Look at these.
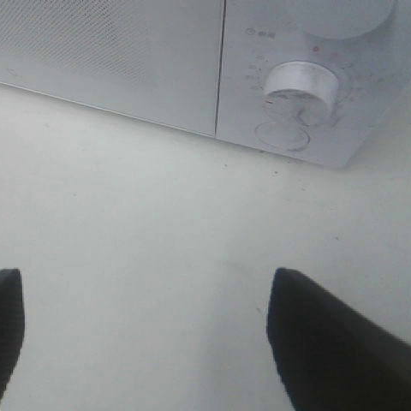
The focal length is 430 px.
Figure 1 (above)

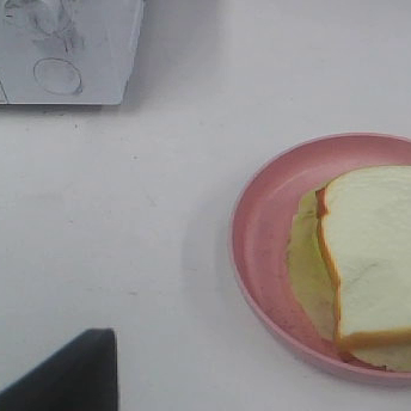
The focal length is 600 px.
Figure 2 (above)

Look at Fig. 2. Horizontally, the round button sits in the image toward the left.
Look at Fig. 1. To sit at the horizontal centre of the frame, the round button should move left.
